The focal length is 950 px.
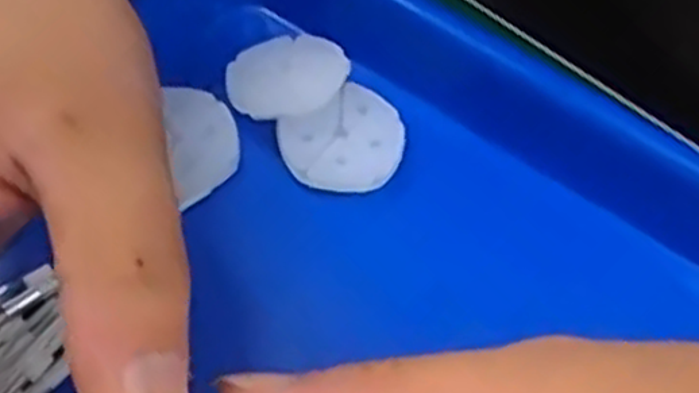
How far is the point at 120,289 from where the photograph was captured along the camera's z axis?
157 mm

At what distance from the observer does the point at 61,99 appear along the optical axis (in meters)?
0.17

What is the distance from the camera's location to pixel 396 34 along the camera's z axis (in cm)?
33.5

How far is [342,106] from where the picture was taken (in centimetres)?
29.8

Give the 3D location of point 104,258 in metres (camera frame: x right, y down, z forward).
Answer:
(-0.041, 0.010, 0.159)

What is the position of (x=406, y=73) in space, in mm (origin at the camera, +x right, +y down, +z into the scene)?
(20, -43, 335)

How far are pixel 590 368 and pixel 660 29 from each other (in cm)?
20.6

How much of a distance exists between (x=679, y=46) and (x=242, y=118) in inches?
6.39

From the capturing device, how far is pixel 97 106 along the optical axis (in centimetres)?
17.5

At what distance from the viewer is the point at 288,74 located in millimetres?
297

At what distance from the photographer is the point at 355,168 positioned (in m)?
0.29

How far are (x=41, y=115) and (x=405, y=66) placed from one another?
0.18 metres

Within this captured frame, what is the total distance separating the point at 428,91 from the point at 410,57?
0.01 meters

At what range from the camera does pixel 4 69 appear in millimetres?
174

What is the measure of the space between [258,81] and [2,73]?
0.422 feet

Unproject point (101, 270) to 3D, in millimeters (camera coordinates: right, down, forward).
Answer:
(-41, 12, 158)

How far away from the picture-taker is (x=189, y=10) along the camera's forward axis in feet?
1.03
